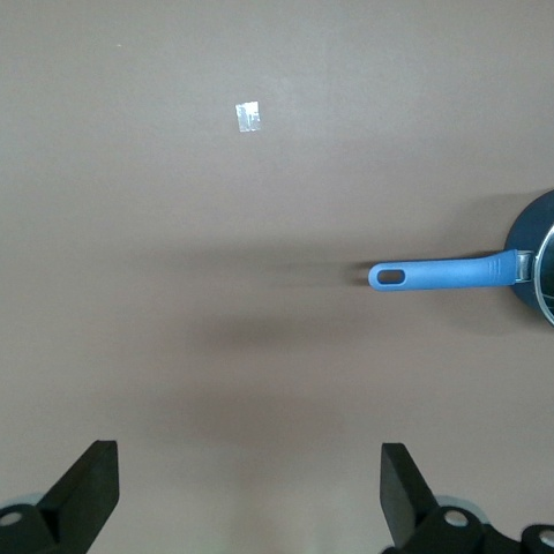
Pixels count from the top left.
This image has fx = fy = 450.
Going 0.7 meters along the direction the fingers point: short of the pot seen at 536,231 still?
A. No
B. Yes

A.

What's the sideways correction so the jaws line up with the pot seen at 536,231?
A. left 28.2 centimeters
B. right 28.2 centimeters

B.

